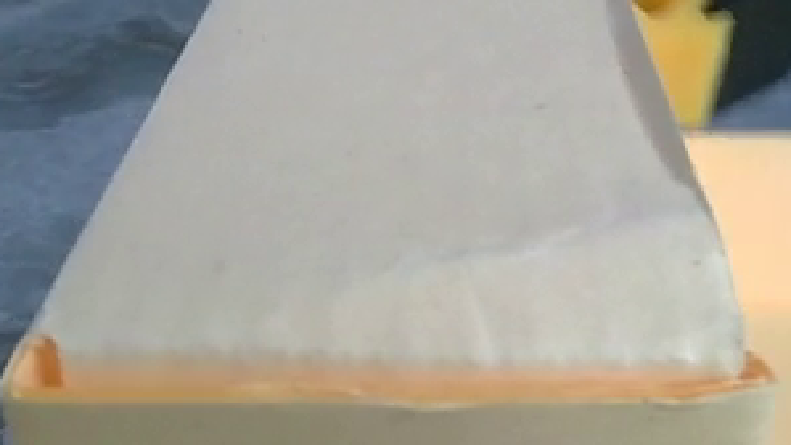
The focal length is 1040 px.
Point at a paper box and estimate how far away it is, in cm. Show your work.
Position in the image: (384, 395)
Endpoints: (51, 294), (731, 294)
Size in pixels = 731 - 51 = 680 px
Actual size ≈ 3.7 cm
Distance = focal length · actual size / size in pixels = 1040 · 3.7 / 680 = 5.7 cm
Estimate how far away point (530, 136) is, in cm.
6.9
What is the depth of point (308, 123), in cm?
7.1
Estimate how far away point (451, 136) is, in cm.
6.9
